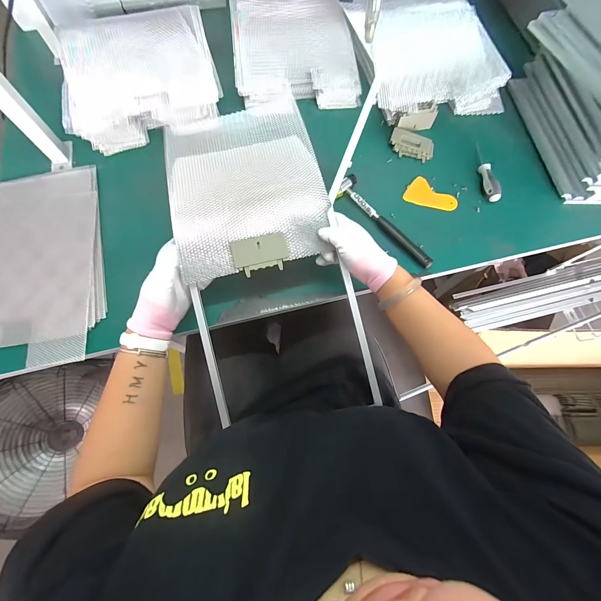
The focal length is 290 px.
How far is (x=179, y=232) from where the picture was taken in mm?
454

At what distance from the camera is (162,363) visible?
0.42m

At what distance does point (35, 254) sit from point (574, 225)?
41.51 inches

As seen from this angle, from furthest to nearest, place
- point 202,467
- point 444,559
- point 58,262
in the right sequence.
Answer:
point 58,262 > point 202,467 > point 444,559

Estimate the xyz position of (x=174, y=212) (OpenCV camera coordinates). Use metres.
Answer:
(-0.201, -0.141, 0.464)

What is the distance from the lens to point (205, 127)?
2.022 feet

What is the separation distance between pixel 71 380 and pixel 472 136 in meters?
1.26

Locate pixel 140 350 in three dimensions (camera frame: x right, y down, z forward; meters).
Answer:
(-0.220, 0.069, 0.399)

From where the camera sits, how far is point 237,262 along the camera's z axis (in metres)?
0.45

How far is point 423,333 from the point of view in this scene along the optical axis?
0.43m

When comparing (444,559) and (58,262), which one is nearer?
(444,559)

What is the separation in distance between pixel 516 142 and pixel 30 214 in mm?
978

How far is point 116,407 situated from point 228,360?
245mm

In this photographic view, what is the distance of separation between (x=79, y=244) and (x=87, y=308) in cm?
12.8

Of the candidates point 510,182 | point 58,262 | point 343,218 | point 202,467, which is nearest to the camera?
point 202,467

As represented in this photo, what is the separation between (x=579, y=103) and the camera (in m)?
0.52

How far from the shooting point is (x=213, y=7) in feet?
2.53

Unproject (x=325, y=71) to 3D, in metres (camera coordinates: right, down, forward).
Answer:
(0.053, -0.493, 0.625)

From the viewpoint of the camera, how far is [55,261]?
0.51 m

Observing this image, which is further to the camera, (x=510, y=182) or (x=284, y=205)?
(x=510, y=182)

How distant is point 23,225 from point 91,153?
0.20 meters

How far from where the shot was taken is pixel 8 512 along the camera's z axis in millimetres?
704

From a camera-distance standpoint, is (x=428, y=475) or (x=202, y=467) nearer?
(x=428, y=475)
